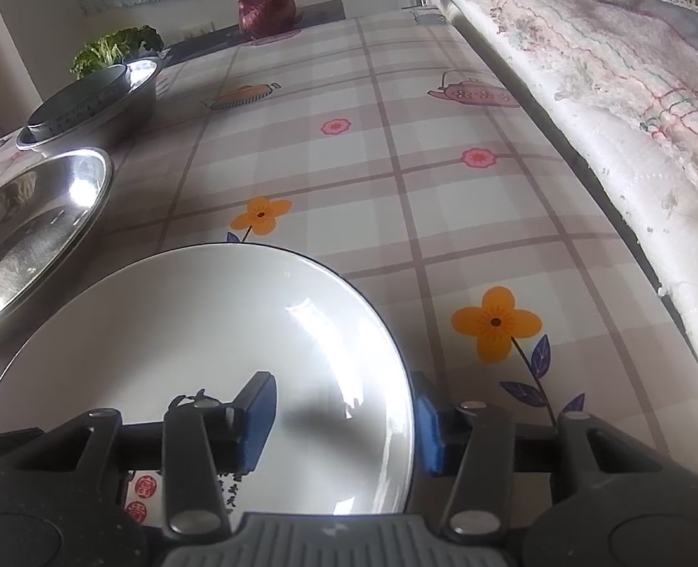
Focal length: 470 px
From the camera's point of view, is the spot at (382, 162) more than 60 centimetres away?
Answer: no
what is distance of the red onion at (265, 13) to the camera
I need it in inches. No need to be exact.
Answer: Approximately 24 inches.
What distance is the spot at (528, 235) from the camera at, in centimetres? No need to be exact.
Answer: Its depth is about 22 centimetres.
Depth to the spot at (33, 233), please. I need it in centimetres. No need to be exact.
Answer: Roughly 31 centimetres.
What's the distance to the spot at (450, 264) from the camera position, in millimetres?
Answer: The camera is 214 millimetres from the spot at (450, 264).
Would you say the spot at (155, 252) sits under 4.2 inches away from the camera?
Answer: no
